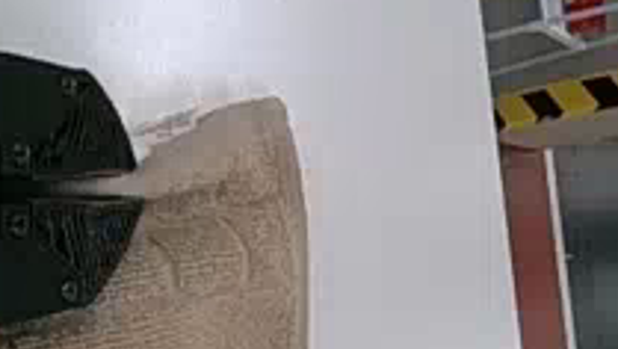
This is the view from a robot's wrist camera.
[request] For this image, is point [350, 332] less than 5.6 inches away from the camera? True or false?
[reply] False.
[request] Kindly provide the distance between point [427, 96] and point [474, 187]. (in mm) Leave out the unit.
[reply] 71
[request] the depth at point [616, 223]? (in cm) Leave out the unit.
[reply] 365.9
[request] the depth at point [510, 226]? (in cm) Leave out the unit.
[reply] 252.0
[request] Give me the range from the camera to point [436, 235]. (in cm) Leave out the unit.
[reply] 36.4
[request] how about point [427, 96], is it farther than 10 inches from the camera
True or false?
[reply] True.
